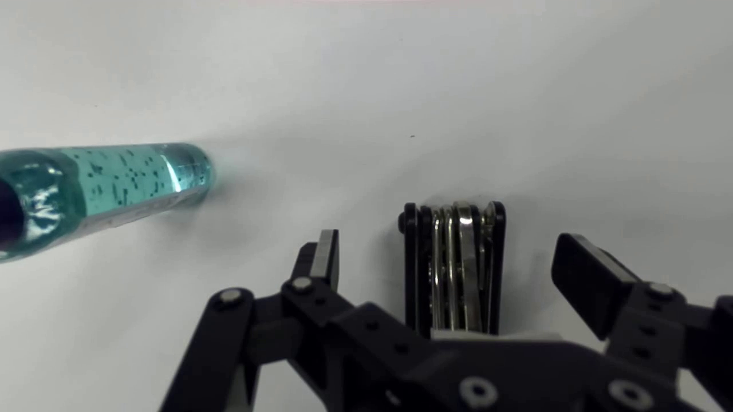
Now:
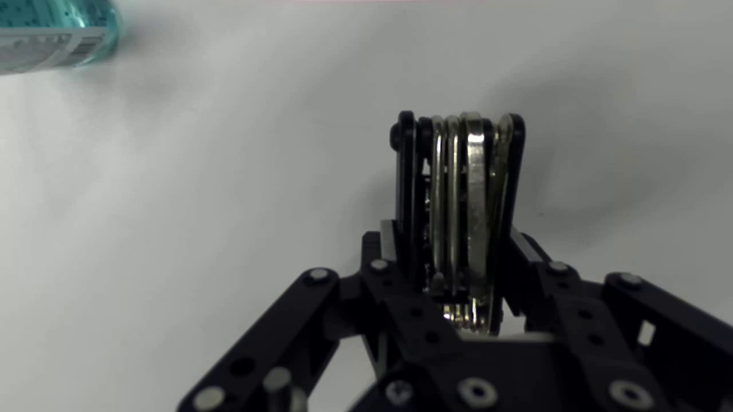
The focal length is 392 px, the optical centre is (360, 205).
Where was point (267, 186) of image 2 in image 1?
hidden
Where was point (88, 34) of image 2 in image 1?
[189, 193]
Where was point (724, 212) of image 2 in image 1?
out of view
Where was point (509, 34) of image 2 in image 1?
[576, 220]
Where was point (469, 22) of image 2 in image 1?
[539, 206]
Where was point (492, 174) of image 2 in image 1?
moved
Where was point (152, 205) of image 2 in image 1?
hidden
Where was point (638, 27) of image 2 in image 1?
[695, 225]
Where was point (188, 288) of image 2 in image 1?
out of view
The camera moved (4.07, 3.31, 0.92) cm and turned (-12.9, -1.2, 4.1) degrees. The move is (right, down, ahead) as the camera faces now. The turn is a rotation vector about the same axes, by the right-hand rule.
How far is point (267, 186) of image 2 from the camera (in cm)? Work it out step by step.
Match in image 1: hidden, so can't triangulate
Depth ≈ 21.5 cm
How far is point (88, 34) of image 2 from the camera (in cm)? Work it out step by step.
Match in image 1: (189, 193)
Lens distortion: small
Corrected for the turn = (189, 193) rotated by (12.9, 1.2, -4.1) degrees = (190, 116)
Disparity in x = 190 − 88 = 102 px
Pixels from centre = 190 − 360 = -170 px
Depth = (focal length × move right − pixels from centre × move ahead) ÷ disparity = (392 × 4.07 − (-170) × 0.92) ÷ 102 = (1595.44 − (-156.4)) ÷ 102 = 1751.84 ÷ 102 = 17.2 cm
